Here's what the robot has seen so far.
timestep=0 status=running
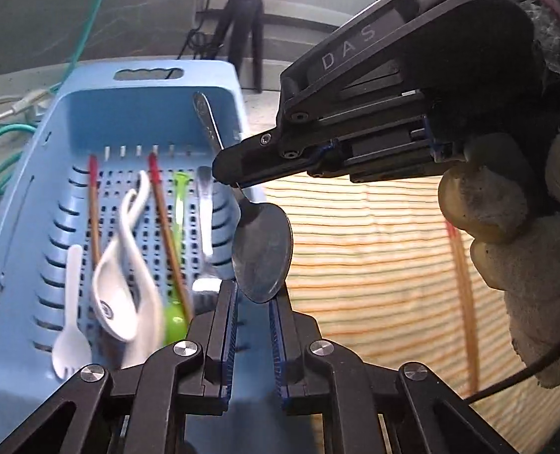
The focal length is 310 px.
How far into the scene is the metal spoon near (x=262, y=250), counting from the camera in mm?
132 mm from the camera.
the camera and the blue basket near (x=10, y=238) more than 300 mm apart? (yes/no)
No.
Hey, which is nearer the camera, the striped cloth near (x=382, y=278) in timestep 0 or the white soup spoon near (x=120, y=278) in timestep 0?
It's the white soup spoon.
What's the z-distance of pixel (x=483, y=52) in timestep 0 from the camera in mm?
The depth is 59 mm.
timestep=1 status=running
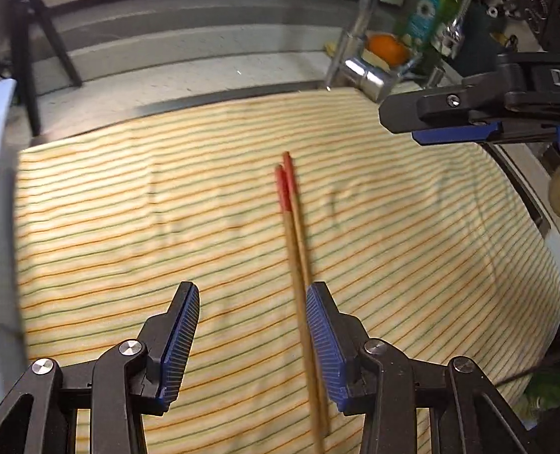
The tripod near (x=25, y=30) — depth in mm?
Close to 172 mm.
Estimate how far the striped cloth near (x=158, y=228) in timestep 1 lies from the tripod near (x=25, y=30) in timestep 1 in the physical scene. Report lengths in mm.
Approximately 257 mm.
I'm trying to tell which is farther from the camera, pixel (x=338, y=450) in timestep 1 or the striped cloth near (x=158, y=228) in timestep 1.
Farther: the striped cloth near (x=158, y=228) in timestep 1
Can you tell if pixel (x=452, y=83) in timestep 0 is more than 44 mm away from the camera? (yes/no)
Yes.
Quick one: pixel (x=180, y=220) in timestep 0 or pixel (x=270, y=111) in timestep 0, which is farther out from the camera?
It would be pixel (x=270, y=111) in timestep 0.
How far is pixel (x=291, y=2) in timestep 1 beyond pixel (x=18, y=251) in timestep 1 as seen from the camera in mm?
Pixel (x=291, y=2) in timestep 1 is 234 mm farther back.
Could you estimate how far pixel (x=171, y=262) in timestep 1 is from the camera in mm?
Somewhere near 190 mm.
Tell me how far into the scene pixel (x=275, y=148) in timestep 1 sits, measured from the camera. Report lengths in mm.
That's 264 mm.
